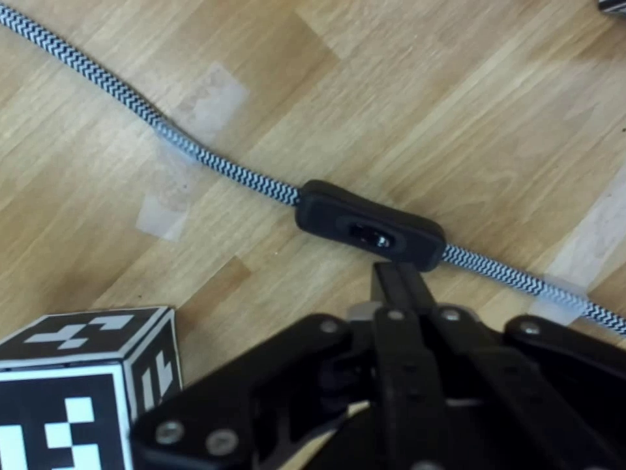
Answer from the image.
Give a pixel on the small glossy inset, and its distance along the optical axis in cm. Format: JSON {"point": [373, 235], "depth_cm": 18}
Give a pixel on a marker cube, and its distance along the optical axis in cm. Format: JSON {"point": [38, 392], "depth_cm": 14}
